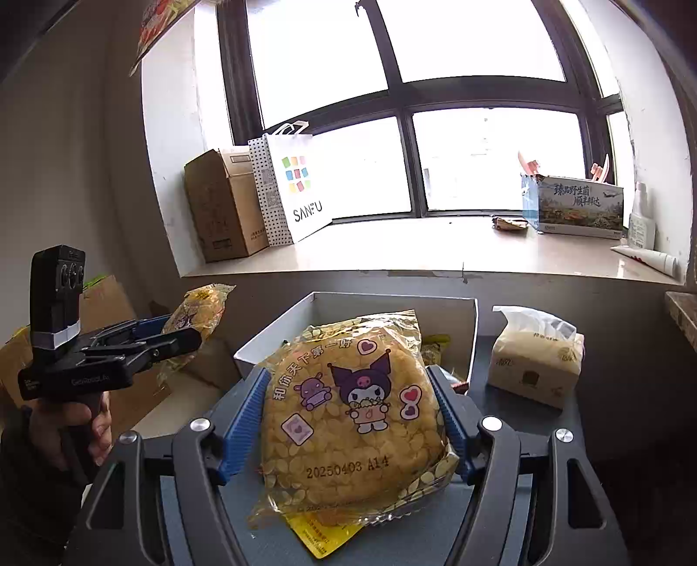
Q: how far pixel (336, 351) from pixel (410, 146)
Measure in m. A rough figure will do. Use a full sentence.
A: Pixel (410, 146) lies at a distance from pixel (336, 351) of about 0.97 m.
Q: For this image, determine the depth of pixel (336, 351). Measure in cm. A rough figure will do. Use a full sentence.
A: In this image, the depth of pixel (336, 351) is roughly 11 cm.
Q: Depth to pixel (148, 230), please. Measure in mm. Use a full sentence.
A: Seen from the camera, pixel (148, 230) lies at a depth of 838 mm.
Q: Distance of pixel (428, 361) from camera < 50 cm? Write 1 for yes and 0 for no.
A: 1
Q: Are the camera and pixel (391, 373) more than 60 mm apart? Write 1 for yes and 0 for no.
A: 1
